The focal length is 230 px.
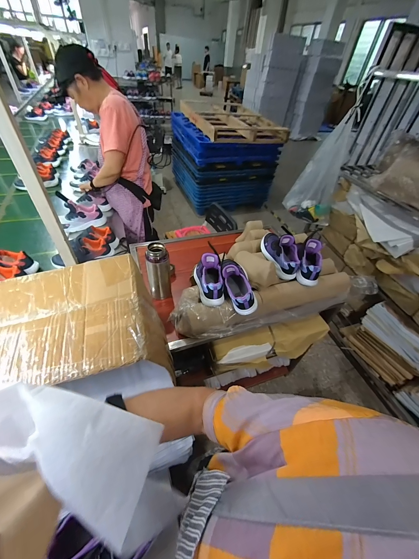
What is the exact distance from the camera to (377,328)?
53.64 inches

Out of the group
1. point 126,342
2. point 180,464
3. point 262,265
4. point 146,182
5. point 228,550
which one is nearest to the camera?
point 228,550

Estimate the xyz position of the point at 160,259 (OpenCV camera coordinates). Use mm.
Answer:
(-163, -68, 757)

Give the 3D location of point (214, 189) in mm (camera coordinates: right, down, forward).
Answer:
(57, -1026, 2593)

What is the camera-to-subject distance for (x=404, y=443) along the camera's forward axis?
167 millimetres

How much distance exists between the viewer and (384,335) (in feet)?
4.369

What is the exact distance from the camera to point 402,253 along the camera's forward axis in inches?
46.57

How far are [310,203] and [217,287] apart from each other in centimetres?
119.7

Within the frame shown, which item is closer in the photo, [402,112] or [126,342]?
[126,342]

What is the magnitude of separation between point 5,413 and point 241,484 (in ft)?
0.794

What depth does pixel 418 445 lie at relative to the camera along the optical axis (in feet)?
0.543

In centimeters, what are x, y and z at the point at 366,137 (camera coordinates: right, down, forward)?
(95.9, -86.3, 138.8)

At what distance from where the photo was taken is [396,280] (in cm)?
127.4

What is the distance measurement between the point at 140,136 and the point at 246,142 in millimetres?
1691

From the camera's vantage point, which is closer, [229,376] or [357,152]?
[229,376]

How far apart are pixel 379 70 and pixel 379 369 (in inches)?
64.17

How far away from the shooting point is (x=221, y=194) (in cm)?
265.4

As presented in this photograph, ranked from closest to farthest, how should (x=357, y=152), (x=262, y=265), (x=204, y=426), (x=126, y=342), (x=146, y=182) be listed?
(x=204, y=426) < (x=126, y=342) < (x=262, y=265) < (x=146, y=182) < (x=357, y=152)

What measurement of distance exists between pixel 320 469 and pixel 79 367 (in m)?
0.396

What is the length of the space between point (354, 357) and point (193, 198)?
215.4cm

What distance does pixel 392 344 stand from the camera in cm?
129.6

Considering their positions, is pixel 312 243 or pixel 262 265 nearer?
pixel 262 265

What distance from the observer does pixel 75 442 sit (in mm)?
196
